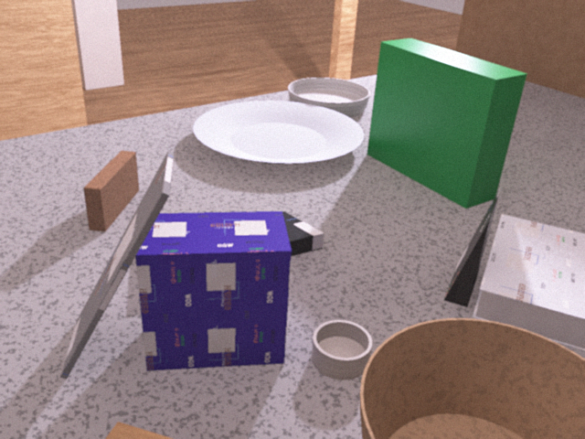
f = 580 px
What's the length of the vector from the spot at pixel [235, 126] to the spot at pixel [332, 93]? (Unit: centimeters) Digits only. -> 21.7
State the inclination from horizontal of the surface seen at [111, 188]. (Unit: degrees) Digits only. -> 90
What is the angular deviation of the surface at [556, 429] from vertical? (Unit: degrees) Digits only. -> 15
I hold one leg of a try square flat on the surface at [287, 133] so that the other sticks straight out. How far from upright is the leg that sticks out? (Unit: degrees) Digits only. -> 0
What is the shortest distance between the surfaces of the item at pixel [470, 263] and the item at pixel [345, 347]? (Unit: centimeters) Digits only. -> 9.6
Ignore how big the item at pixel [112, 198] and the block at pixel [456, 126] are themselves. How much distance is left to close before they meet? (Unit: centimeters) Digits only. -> 28.6
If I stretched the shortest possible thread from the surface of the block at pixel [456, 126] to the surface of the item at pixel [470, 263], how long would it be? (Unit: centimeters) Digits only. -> 11.0
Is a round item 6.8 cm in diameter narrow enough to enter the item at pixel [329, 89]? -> yes
